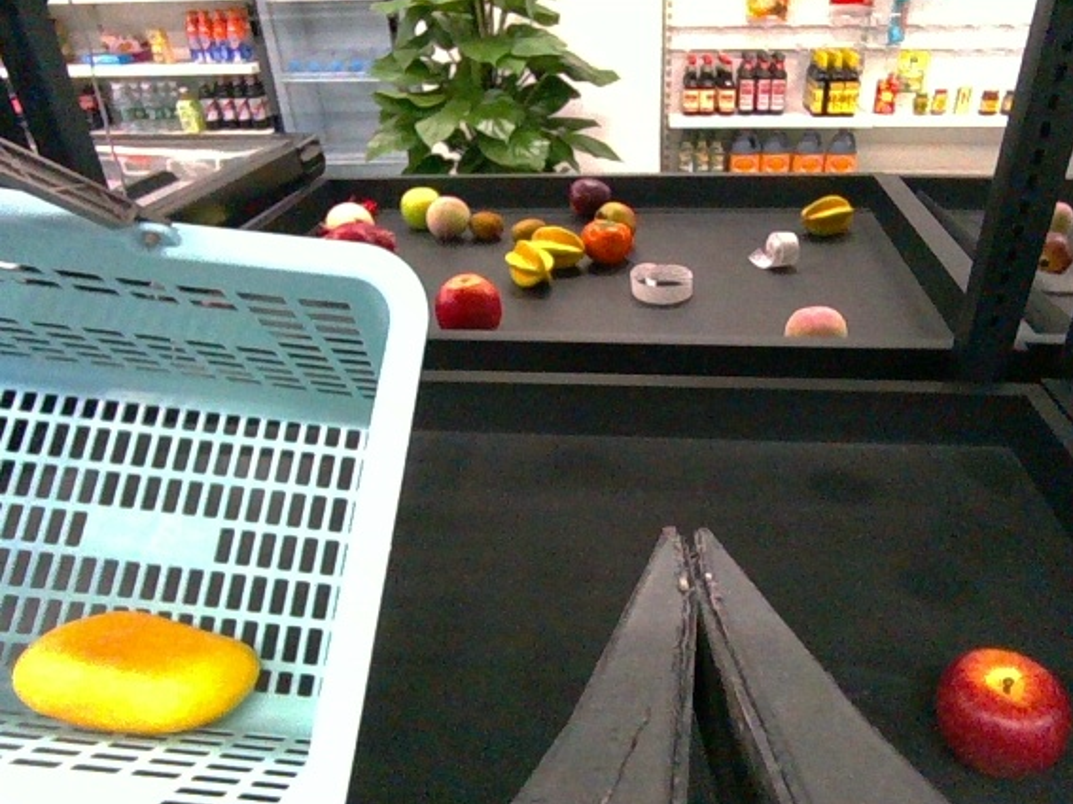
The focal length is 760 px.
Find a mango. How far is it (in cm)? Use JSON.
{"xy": [135, 672], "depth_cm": 40.0}
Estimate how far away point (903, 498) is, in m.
0.749
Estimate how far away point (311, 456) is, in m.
0.514
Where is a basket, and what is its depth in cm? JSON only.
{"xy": [282, 269], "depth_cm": 34.2}
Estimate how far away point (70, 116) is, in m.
0.825
